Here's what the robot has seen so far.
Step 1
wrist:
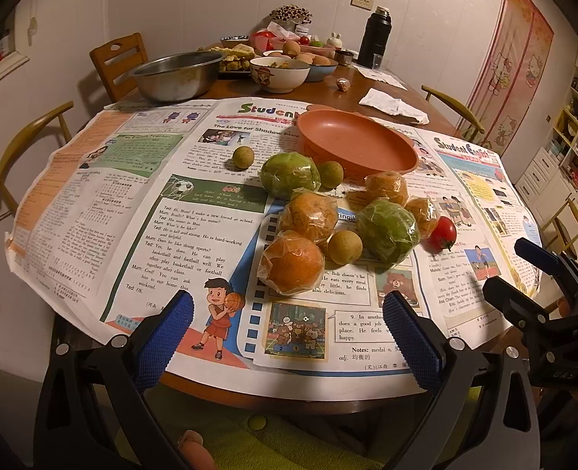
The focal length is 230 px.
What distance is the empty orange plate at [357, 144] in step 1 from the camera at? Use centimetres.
28.6cm
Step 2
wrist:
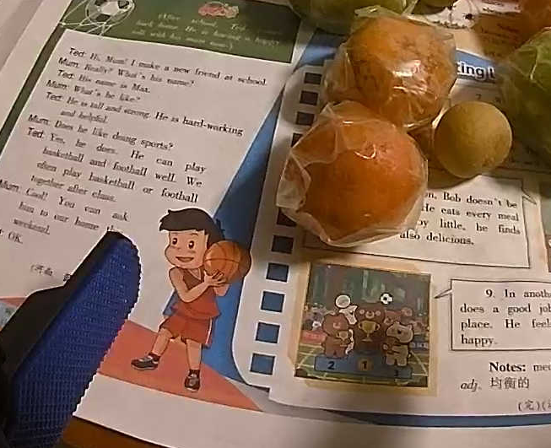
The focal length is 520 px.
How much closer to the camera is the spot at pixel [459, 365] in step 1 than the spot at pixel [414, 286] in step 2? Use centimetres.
10.4cm
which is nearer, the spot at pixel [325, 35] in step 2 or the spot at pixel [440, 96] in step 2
the spot at pixel [440, 96] in step 2
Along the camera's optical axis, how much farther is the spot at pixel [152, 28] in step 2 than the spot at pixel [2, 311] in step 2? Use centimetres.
4.9cm
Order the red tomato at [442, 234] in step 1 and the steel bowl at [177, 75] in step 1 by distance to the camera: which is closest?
the red tomato
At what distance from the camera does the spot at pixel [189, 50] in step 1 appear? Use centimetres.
86.7cm
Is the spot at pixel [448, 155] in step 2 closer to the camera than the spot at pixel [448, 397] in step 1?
no
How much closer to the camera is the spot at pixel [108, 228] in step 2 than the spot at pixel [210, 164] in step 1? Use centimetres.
6.8cm
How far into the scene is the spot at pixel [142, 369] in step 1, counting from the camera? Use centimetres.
5.7cm
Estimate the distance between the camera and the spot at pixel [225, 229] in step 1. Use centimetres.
18.4cm
